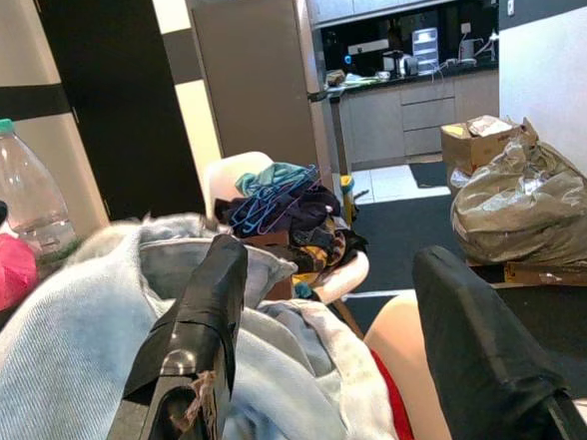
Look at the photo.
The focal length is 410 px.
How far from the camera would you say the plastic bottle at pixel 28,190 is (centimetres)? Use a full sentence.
The plastic bottle at pixel 28,190 sits 59.4 centimetres from the camera.

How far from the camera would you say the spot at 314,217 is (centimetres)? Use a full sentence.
The spot at 314,217 sits 116.8 centimetres from the camera.

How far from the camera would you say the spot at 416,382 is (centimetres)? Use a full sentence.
The spot at 416,382 sits 39.4 centimetres from the camera.

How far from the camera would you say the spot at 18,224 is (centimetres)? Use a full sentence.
The spot at 18,224 sits 58.3 centimetres from the camera.

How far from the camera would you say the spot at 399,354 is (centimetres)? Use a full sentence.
The spot at 399,354 sits 42.3 centimetres from the camera.

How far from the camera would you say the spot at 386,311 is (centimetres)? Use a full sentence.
The spot at 386,311 sits 44.2 centimetres from the camera.

